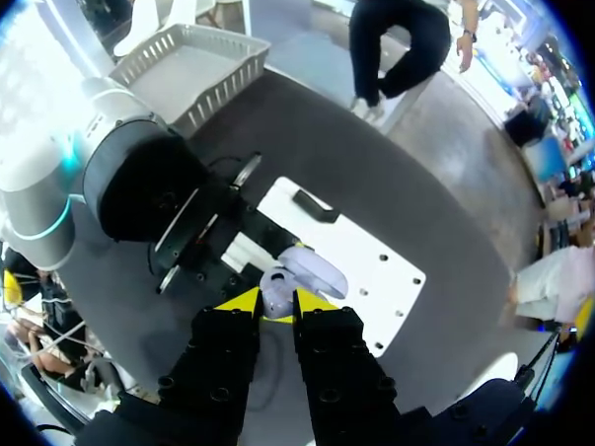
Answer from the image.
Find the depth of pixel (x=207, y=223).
13.3 cm
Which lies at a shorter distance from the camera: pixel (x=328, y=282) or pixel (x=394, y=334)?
pixel (x=328, y=282)
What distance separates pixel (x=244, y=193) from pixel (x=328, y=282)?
21.7 cm
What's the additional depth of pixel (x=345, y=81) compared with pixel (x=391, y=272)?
85.9 cm
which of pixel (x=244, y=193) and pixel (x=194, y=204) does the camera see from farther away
pixel (x=244, y=193)
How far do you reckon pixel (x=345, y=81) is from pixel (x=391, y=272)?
135.3 cm
